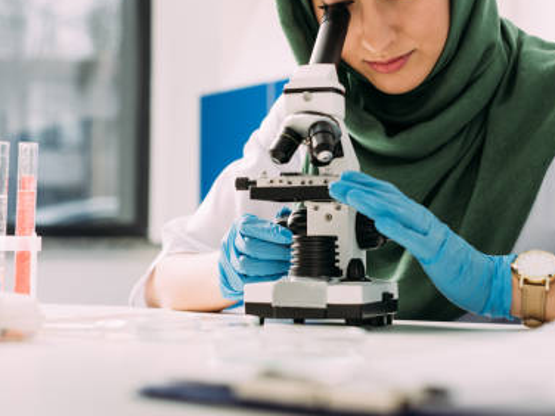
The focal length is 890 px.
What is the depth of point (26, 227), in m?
1.228
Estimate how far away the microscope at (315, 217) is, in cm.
106.8
